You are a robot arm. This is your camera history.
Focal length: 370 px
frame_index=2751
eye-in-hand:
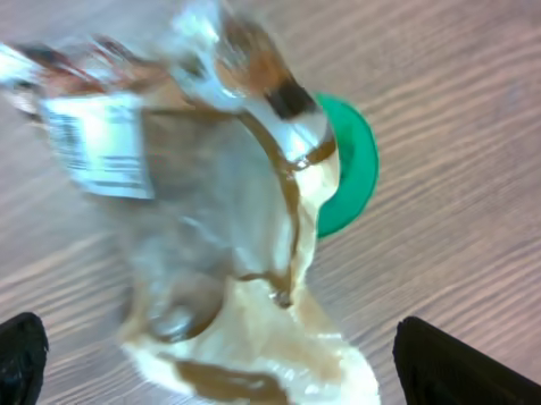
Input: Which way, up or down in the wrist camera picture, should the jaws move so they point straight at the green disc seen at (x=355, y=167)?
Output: Up.
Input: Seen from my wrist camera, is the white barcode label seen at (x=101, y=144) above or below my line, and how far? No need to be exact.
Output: 3 cm up.
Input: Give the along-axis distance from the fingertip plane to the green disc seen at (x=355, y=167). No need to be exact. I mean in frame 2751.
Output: 9 cm.
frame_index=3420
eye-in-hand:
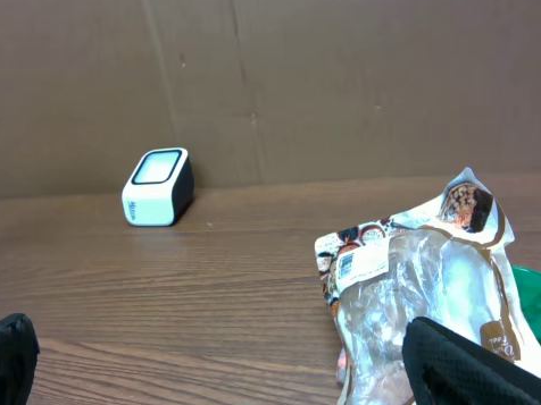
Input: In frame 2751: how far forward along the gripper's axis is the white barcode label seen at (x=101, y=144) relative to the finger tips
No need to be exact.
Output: 7 cm.
